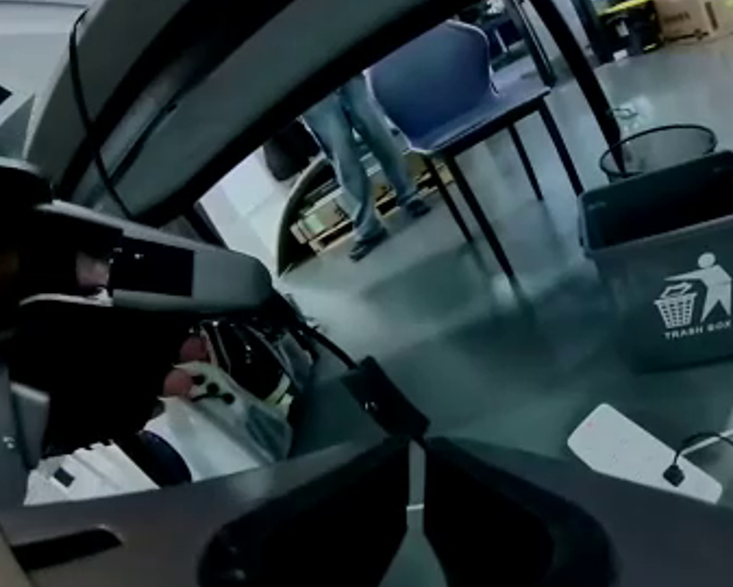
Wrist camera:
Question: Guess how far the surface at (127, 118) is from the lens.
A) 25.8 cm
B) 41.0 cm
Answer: A

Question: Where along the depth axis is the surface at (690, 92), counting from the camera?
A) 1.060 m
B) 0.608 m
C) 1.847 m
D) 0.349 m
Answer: A

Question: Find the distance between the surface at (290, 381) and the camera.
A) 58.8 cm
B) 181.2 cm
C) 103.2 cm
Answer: C

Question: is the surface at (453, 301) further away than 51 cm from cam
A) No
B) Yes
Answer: B

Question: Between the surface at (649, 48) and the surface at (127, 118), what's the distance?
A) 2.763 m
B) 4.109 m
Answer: B

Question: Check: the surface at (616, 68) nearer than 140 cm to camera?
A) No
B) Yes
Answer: A

